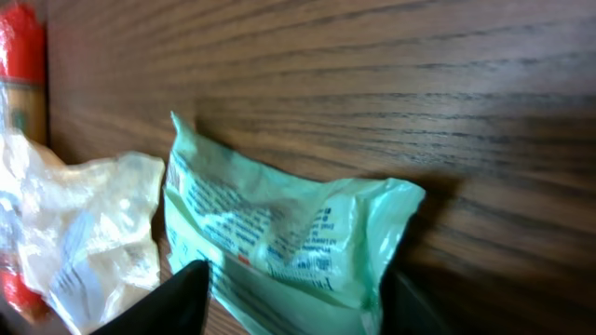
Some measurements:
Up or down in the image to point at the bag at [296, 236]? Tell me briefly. Up, toward the bag at [296, 236].
